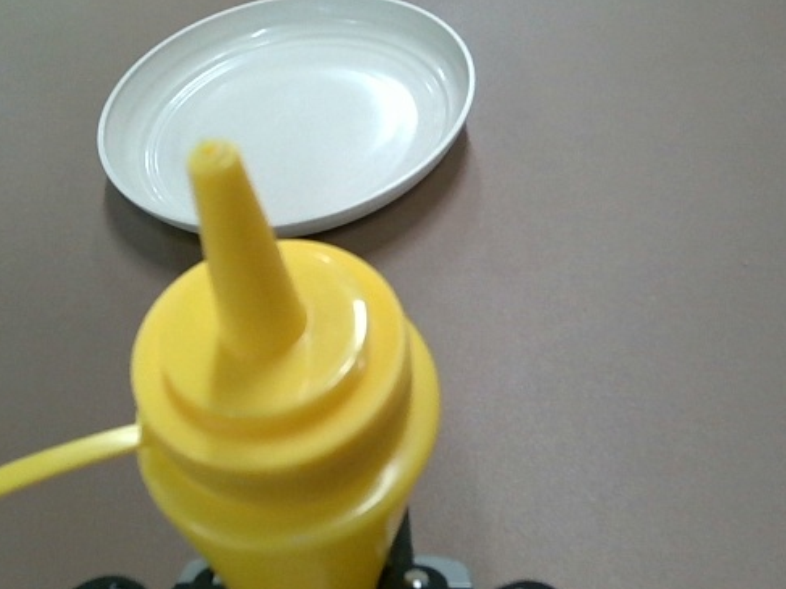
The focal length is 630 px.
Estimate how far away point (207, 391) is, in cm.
7.0
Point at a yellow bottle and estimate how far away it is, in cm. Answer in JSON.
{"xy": [284, 376], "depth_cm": 7.1}
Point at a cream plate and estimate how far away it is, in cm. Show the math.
Location: (341, 89)
Edges: (101, 162), (472, 70)
Size in the image = sqrt((472 - 101)^2 + (162 - 70)^2) = 382 px
True size ≈ 19.2 cm
Depth = focal length * true size / size in the image = 630 * 19.2 / 382 = 31.7 cm
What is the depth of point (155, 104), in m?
0.350
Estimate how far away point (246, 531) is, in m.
0.074
